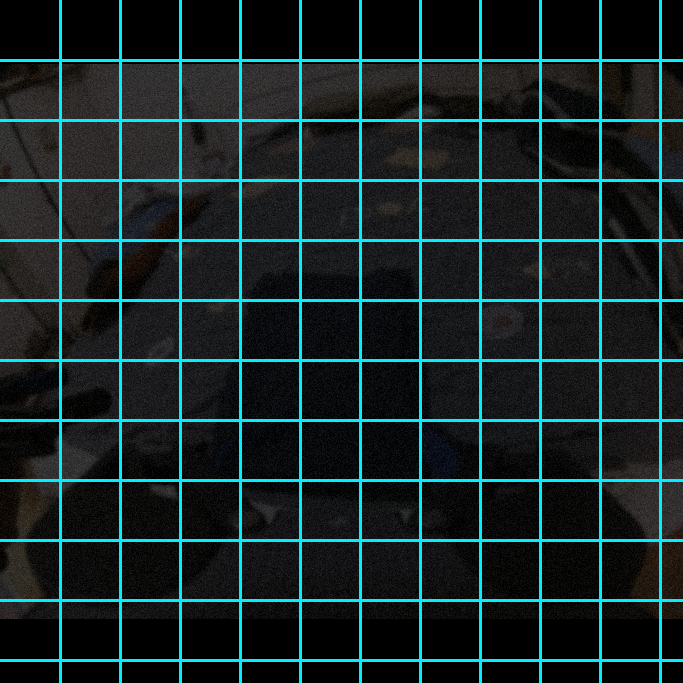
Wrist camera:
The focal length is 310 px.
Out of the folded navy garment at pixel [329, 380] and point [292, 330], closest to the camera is the folded navy garment at pixel [329, 380].
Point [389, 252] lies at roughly 53.8 centimeters from the camera.
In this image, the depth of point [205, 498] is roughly 6.1 centimeters.
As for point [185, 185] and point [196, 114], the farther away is point [196, 114].
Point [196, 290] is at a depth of 61.1 centimeters.
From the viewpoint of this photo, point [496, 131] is 93.0 centimeters away.
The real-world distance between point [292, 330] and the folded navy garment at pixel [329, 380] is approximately 10.7 centimeters.
